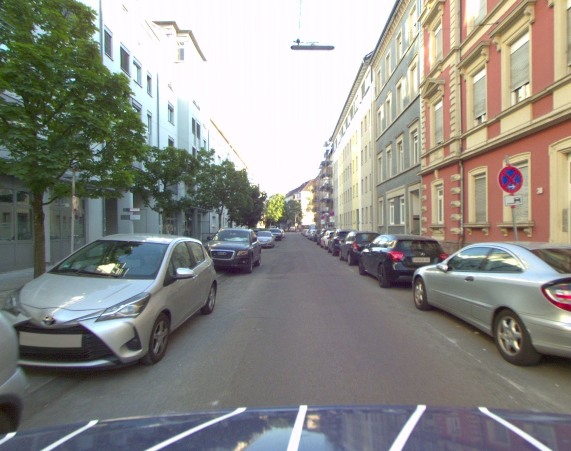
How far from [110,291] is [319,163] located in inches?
2400

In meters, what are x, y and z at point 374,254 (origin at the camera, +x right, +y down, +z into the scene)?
(2.68, 0.85, 10.18)

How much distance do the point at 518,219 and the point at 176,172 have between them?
1397 cm

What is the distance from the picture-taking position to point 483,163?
1200 cm

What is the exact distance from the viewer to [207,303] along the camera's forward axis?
6619 millimetres

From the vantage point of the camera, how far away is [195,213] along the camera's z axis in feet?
111

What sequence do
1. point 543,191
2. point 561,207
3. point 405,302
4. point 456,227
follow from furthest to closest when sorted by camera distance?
point 456,227 → point 543,191 → point 561,207 → point 405,302

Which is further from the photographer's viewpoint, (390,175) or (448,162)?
(390,175)

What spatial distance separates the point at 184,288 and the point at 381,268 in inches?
242

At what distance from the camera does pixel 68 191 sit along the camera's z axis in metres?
10.3

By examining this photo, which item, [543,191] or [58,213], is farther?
[58,213]

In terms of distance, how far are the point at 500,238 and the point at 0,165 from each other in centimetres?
1420

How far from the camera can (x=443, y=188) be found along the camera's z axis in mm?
14833

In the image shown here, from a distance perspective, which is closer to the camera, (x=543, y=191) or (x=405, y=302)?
(x=405, y=302)

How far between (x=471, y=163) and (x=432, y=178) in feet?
10.6

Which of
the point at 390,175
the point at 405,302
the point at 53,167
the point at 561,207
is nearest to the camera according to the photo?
the point at 53,167

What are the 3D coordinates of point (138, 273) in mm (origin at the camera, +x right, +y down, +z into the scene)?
(-2357, 776, 5790)

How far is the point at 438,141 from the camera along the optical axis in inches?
620

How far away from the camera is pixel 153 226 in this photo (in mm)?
26719

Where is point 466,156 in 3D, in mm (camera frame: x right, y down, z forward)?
(6812, -2588, 12742)

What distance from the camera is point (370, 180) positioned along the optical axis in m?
29.7

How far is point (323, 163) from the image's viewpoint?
59260 millimetres

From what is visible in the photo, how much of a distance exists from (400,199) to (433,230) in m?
6.51
